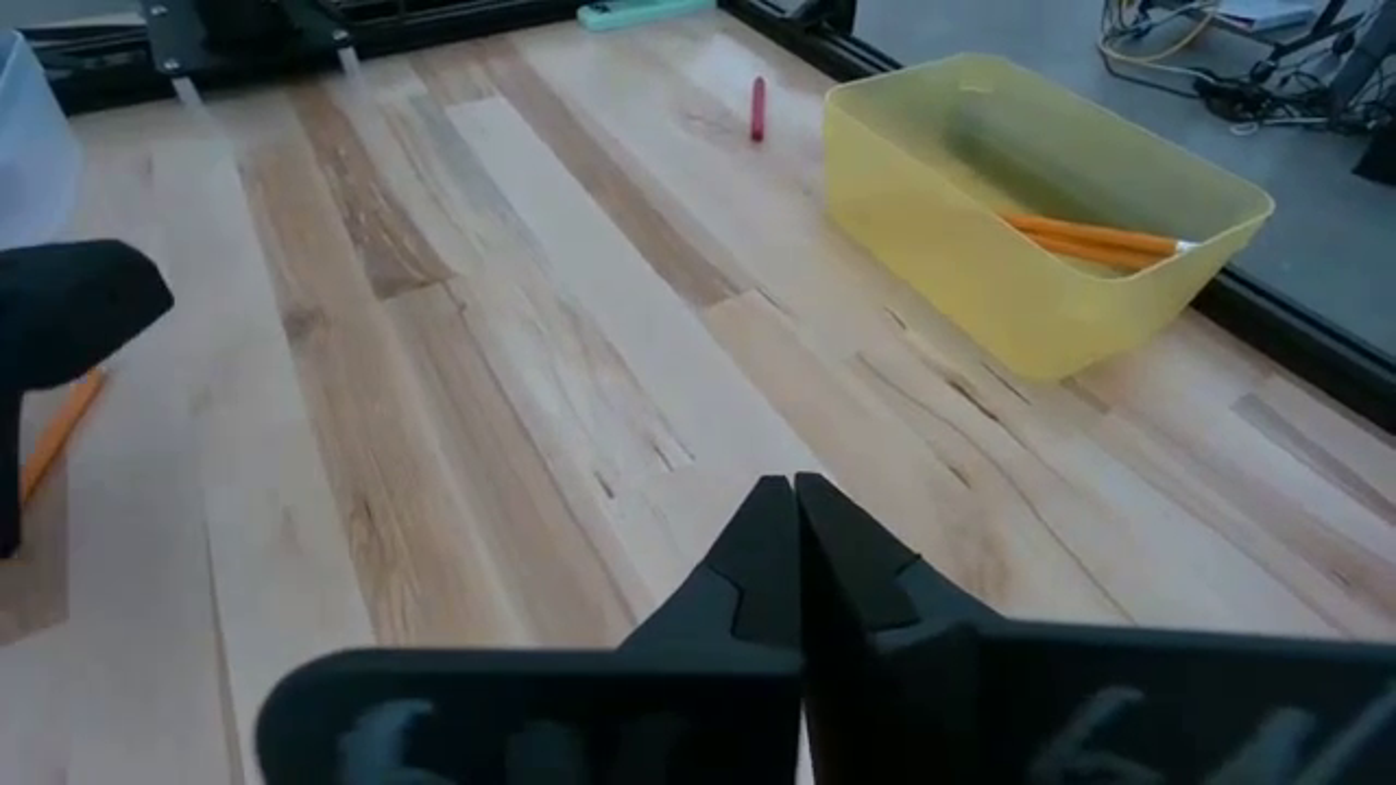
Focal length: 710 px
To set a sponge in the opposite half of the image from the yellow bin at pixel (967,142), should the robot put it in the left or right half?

left

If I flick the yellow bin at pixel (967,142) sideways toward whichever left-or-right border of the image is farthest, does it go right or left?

left

